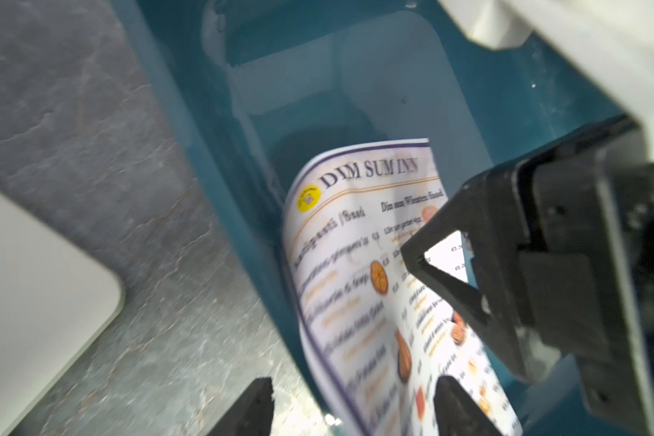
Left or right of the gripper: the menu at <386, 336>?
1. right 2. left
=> 1
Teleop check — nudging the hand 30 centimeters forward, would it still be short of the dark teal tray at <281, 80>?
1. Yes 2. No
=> 2
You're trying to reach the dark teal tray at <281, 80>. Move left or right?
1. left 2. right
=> 1
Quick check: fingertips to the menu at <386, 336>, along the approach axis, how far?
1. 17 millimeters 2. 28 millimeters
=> 2
